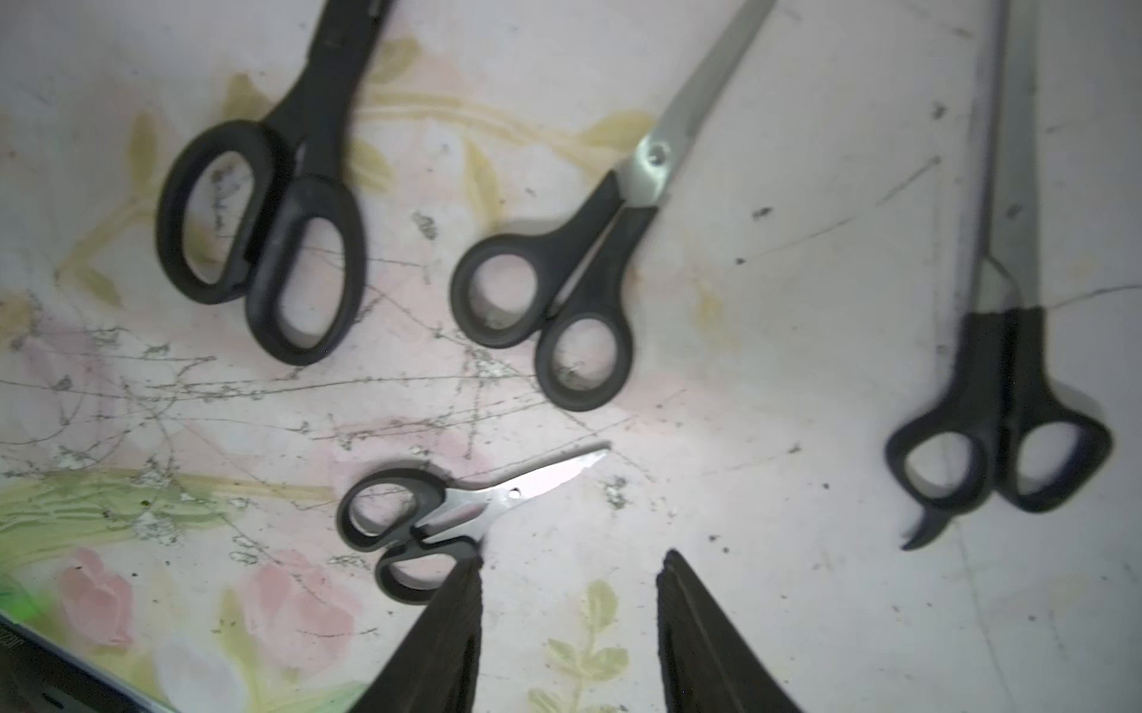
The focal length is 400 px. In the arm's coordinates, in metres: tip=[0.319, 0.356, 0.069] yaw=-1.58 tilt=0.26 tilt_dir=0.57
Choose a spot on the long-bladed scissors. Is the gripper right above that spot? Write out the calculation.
Long-bladed scissors: pixel (624, 201)
Where the gripper would land: (588, 460)
Offset right in the image ≈ 0.009 m
Offset up in the image ≈ 0.083 m
Image right, in the arm's axes = (cos(yaw), sin(yaw)) = (cos(-1.58), sin(-1.58)) = (-0.009, -1.000)
Image up, in the arm's axes = (-sin(yaw), cos(yaw)) = (1.000, -0.009)
Move = offset right · image right + offset up · image up = 0.009 · (-0.009, -1.000) + 0.083 · (1.000, -0.009) = (0.083, -0.010) m
Goal = tip + move = (0.319, 0.356) + (0.083, -0.010) = (0.402, 0.346) m
Distance to move = √(0.083² + (-0.010)²) = 0.084 m
Lined up (within 0.02 m)? 0.084 ≥ 0.02, so no
